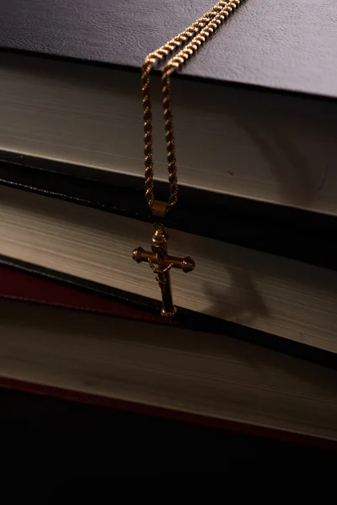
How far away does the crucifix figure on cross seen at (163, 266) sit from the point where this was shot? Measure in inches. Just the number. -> 15.7
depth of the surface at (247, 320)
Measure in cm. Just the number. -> 41.7
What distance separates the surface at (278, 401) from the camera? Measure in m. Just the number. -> 0.434
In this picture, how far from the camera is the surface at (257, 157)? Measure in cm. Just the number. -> 37.1
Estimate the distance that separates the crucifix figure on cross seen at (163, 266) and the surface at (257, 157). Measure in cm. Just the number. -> 6.6
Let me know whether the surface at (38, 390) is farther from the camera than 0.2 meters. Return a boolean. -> True
